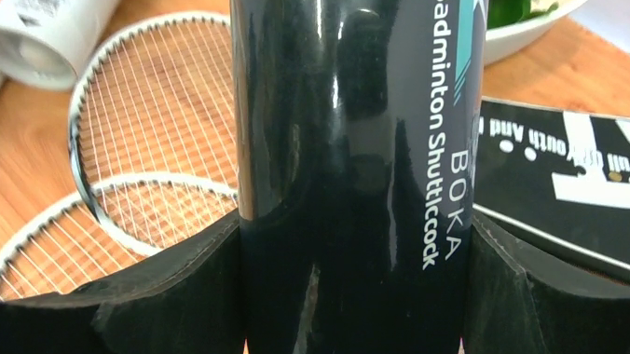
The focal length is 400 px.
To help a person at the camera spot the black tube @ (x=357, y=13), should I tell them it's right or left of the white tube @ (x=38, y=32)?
right
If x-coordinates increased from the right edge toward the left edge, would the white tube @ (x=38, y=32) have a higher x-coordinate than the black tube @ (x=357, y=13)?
yes
